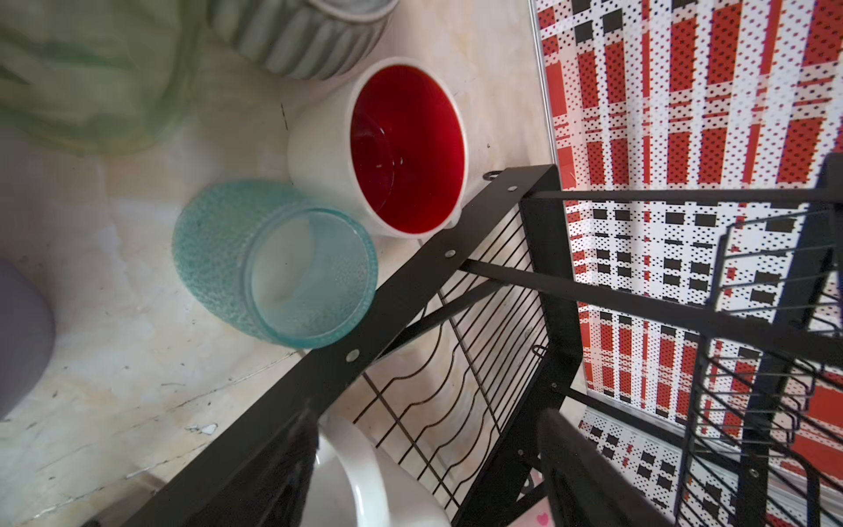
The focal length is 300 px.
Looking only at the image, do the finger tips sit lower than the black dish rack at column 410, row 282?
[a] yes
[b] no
a

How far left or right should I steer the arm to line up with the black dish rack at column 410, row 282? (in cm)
Left by 1.1 centimetres.

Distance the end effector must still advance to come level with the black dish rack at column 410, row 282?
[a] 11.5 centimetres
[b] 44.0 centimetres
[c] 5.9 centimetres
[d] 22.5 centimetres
a

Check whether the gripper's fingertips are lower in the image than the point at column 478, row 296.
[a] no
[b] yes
b

